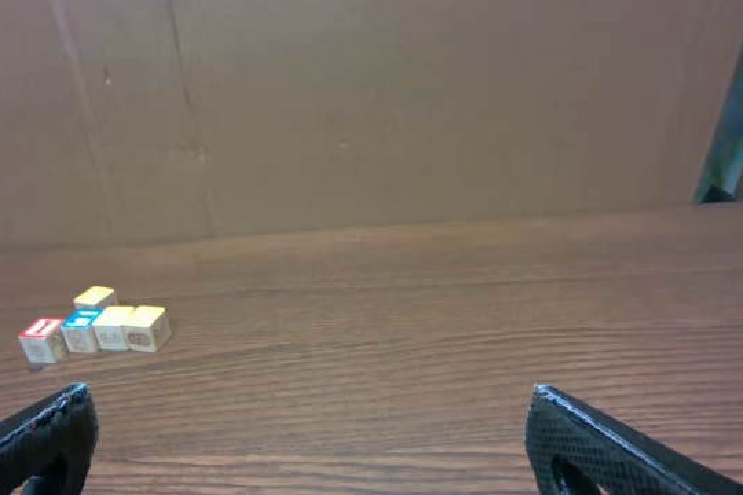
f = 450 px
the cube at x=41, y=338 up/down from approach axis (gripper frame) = Down: 17 centimetres.
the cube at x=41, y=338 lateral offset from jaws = Left: 25 centimetres.
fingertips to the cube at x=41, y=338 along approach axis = 26 centimetres.
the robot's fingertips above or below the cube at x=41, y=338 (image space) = Below.
